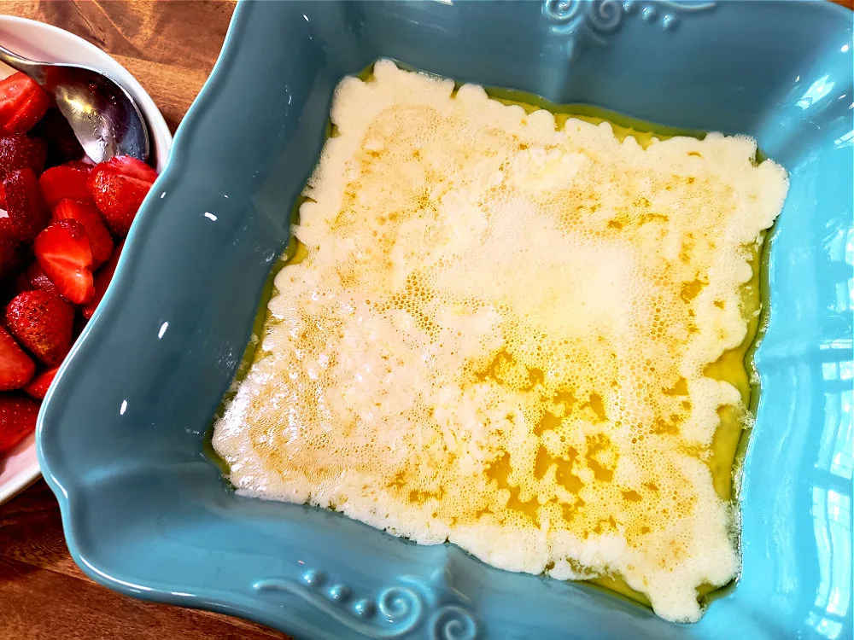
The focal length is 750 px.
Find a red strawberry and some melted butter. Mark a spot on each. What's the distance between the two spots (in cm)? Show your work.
Red strawberry: pixel (67, 259), depth ≈ 29.0 cm
Melted butter: pixel (517, 369), depth ≈ 29.5 cm
Difference in the image plane ≈ 18.0 cm
Depth difference = 29.5 - 29.0 = 0.5 cm
Total distance = √(difference in the image plane² + depth difference²) = √(18.0² + 0.5²) = 18.0 cm
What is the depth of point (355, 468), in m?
0.285
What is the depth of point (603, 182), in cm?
31.0
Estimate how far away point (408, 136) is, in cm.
31.6
